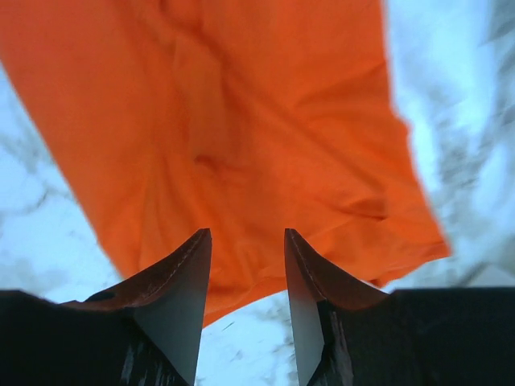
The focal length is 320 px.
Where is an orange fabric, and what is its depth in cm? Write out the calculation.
Pixel: (233, 117)
Edges: (63, 171), (388, 97)
Apparent size = sqrt((388 - 63)**2 + (171 - 97)**2) = 333 px
Physical size ~ 21.4 cm
Distance from the camera = focal length * physical size / apparent size = 320 * 21.4 / 333 = 20.6 cm
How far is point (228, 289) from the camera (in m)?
0.242
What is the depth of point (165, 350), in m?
0.080
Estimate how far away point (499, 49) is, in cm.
20.9
